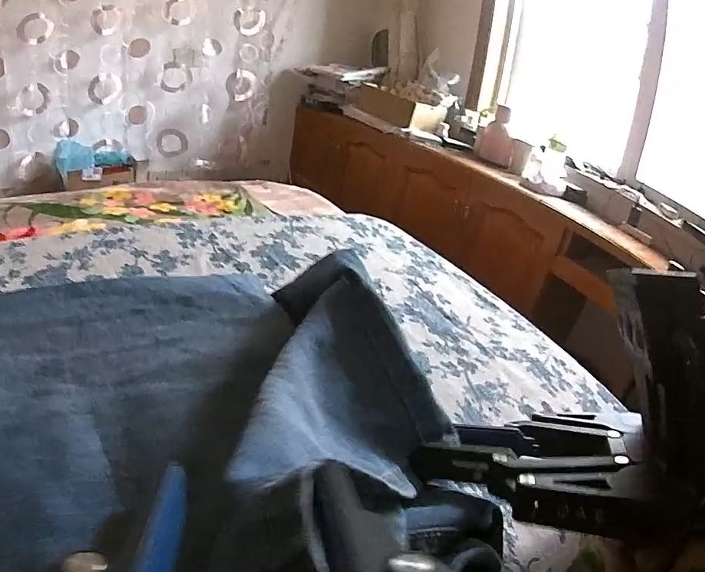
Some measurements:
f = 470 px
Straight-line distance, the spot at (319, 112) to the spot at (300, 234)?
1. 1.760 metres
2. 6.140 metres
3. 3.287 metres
1. 1.760 metres
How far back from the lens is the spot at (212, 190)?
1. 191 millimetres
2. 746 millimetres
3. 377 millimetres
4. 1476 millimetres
4. 1476 millimetres
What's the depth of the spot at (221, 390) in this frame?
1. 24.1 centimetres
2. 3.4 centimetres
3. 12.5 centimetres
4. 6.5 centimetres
1. 24.1 centimetres
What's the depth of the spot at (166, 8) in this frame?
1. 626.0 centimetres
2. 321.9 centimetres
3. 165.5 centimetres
3. 165.5 centimetres
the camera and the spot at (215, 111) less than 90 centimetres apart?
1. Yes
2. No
2. No
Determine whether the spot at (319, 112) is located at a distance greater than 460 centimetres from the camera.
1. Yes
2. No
2. No
